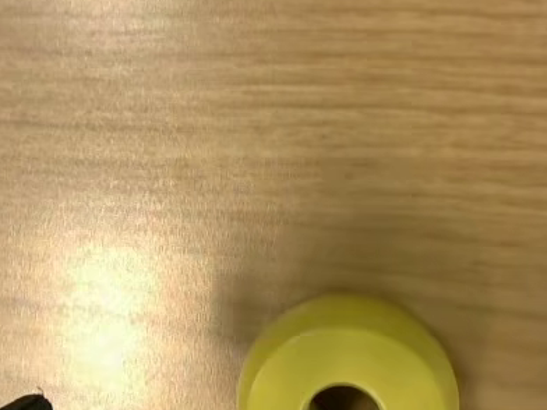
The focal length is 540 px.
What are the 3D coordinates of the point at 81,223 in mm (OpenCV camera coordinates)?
(-48, 5, 139)

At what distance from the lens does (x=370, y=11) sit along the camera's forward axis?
0.407ft

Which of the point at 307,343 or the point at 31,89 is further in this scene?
the point at 31,89

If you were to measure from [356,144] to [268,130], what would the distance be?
0.069 feet

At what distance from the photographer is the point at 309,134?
128mm

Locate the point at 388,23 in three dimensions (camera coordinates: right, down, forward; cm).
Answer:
(2.6, -4.2, 12.3)

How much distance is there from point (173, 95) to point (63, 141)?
30mm

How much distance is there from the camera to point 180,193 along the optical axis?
134 mm

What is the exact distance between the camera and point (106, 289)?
0.14 m

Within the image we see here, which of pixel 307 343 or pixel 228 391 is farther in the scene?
pixel 228 391

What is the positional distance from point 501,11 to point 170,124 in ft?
0.26

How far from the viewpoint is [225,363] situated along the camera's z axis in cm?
13.4

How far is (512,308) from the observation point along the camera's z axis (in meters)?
0.12

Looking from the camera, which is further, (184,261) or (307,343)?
(184,261)

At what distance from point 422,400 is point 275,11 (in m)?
0.09

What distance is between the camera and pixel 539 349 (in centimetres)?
12.1

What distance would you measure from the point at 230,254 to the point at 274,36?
0.172ft

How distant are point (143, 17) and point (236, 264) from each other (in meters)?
0.06

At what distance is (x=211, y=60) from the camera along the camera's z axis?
13.1cm

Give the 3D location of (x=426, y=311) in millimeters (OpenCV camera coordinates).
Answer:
(36, 25, 125)

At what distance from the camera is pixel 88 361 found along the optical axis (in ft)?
0.46
